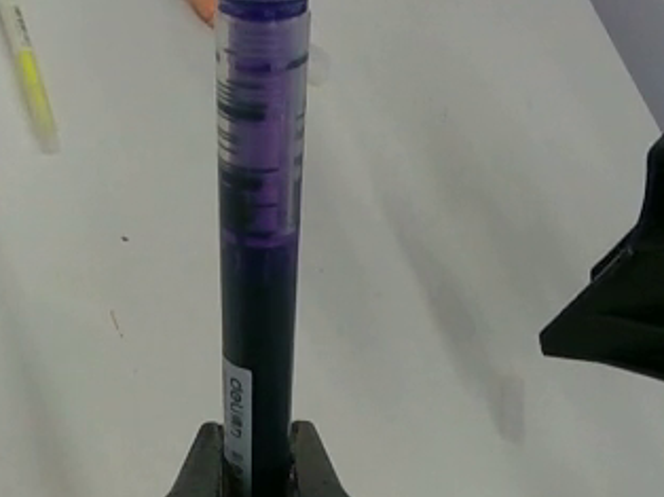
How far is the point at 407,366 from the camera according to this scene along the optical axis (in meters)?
0.453

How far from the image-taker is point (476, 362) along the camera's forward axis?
1.603 feet

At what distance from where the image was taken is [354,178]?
503 mm

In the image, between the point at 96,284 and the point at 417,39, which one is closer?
the point at 96,284

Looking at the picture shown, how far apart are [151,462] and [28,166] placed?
147mm

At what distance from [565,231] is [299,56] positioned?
0.550 m

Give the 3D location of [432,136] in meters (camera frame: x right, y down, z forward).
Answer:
(0.066, -0.074, 0.572)

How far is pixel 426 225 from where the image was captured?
52.2cm

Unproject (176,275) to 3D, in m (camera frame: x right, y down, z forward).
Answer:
(-0.075, 0.013, 0.394)

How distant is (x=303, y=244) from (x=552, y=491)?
0.664ft

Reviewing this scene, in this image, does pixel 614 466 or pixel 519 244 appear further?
pixel 519 244

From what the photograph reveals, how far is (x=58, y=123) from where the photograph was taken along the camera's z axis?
1.304 feet

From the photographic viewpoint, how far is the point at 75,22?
43.6 cm

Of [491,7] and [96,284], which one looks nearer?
[96,284]

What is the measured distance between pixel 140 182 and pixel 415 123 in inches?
8.78

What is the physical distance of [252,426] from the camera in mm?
112

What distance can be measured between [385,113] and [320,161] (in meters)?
0.081

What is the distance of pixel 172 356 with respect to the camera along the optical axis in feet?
1.215

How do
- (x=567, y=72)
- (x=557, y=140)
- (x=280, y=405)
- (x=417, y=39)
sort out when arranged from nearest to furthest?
(x=280, y=405) → (x=417, y=39) → (x=557, y=140) → (x=567, y=72)

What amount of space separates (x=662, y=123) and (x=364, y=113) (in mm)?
430

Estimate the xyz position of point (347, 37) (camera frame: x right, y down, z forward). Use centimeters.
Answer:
(0.9, -13.9, 57.0)

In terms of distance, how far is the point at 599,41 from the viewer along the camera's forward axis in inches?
31.51

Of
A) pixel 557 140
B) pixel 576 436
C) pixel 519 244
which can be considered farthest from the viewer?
pixel 557 140
